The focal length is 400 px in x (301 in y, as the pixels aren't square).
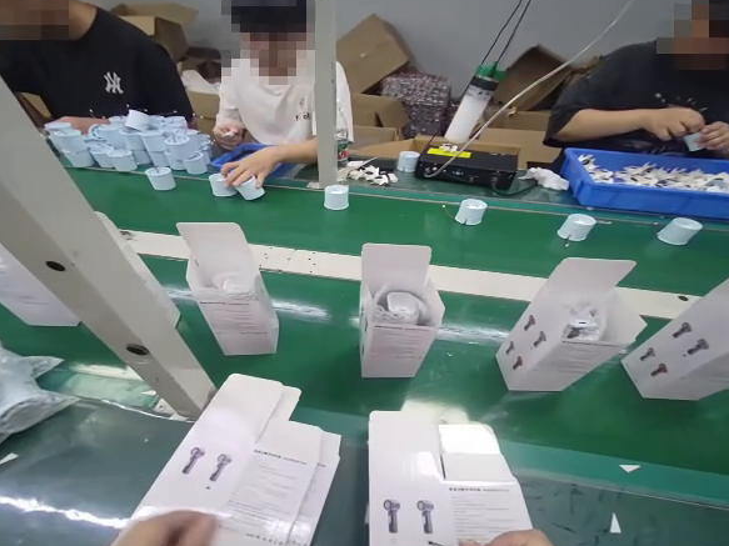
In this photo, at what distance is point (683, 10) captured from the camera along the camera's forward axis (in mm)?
1058

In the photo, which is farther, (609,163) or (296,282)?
(609,163)

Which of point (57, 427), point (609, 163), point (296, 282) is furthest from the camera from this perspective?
point (609, 163)

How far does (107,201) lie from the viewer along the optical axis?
1282 mm

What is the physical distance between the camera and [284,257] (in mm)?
731

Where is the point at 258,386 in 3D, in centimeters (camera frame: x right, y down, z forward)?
(-12.5, 17.9, 45.5)

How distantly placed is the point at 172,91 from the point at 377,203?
90.9 cm

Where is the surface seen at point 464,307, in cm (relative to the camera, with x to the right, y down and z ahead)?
(46.0, 21.7, 183.3)

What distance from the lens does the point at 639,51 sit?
3.535 ft

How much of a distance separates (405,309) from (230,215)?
70.8 centimetres

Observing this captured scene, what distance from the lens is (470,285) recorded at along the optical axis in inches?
27.56

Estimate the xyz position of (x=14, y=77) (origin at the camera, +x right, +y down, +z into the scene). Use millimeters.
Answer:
(-1105, -813, 1266)

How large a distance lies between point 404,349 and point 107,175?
4.177ft

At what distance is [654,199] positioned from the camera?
3.019ft

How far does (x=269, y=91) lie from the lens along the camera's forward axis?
1.150 meters

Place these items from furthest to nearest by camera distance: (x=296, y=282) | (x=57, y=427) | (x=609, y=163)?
1. (x=609, y=163)
2. (x=296, y=282)
3. (x=57, y=427)

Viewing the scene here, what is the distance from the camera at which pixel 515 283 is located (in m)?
0.703

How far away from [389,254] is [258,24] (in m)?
0.881

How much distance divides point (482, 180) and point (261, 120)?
0.701 metres

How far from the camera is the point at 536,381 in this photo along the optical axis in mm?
494

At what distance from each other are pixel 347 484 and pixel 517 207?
805 millimetres
